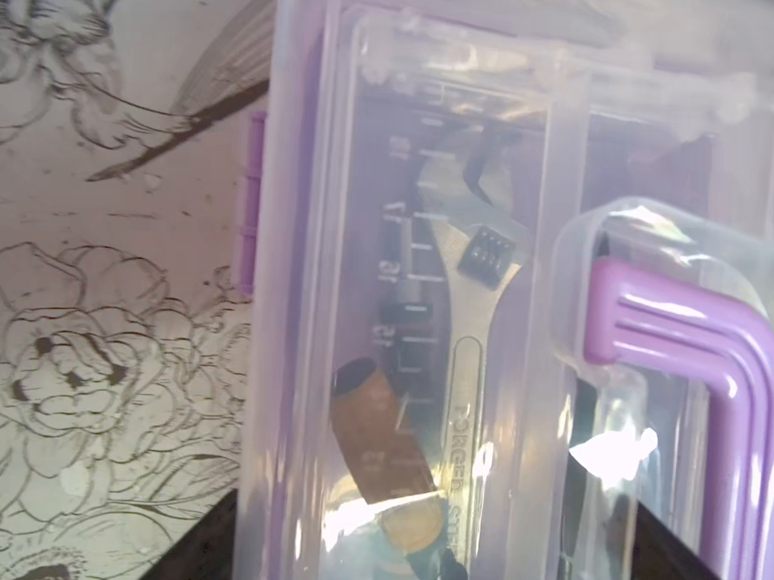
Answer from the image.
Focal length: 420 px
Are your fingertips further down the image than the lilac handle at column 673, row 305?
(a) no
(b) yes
b
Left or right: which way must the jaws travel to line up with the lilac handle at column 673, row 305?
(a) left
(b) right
b
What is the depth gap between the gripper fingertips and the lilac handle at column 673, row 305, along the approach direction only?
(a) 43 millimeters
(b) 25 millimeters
b
